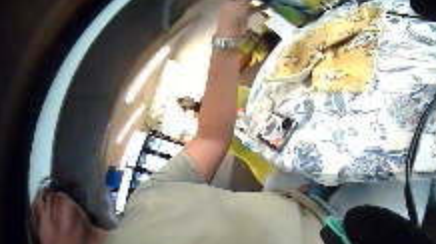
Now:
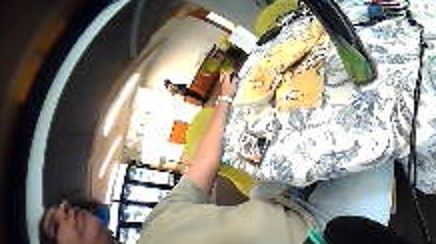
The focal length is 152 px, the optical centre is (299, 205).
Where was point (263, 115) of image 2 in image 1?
[293, 94]
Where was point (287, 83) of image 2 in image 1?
[327, 61]
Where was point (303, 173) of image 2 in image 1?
[334, 168]
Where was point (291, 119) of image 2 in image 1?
[328, 101]
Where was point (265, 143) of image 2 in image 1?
[291, 125]
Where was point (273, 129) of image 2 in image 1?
[303, 110]
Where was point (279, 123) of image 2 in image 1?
[312, 104]
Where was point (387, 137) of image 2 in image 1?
out of view
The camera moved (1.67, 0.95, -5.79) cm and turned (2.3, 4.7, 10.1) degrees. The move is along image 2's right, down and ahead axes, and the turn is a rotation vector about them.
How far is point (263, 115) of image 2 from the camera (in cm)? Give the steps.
Same point in image 1: (293, 94)
Lens distortion: too large to triangulate
Depth ≈ 35.8 cm
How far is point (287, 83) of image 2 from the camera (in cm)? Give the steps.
Same point in image 1: (327, 61)
Lens distortion: too large to triangulate
Depth ≈ 29.5 cm
